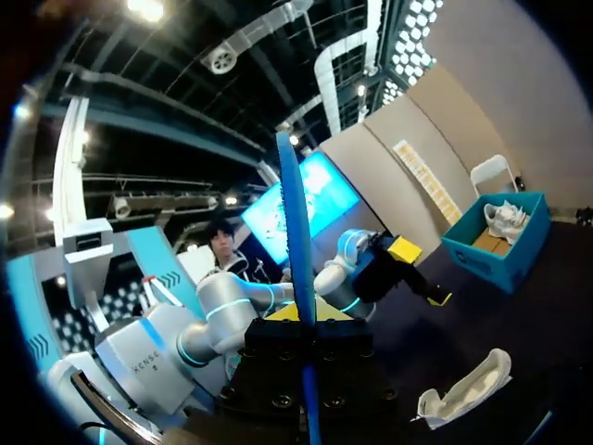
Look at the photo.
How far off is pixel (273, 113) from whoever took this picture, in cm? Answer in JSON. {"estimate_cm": 443.1}
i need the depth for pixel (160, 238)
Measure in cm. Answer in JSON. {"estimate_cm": 222.4}
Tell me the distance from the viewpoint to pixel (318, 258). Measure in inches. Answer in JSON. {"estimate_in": 90.3}
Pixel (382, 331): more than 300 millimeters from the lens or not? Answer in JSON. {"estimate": true}
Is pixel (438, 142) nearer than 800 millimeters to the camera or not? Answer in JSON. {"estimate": false}
